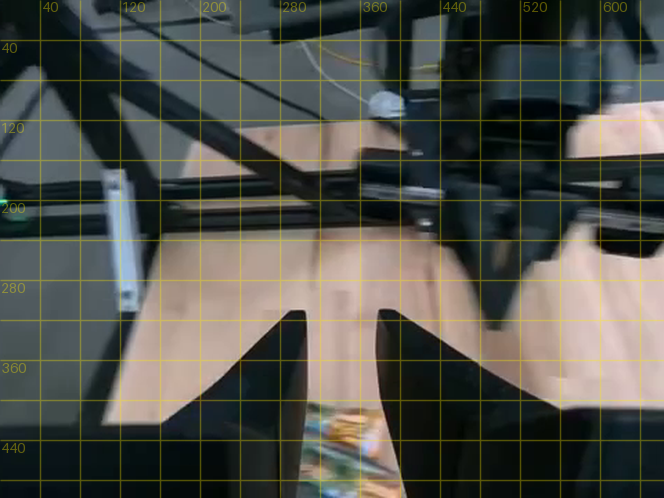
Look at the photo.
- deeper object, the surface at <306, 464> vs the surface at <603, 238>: The surface at <306, 464>.
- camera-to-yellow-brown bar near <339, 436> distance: 15in.
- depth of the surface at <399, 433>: 3in.
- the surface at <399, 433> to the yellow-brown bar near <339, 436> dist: 12in.
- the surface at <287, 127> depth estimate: 25in.
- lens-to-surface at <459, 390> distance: 3in.
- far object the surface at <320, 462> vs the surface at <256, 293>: The surface at <256, 293>.
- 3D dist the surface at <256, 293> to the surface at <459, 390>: 16in.
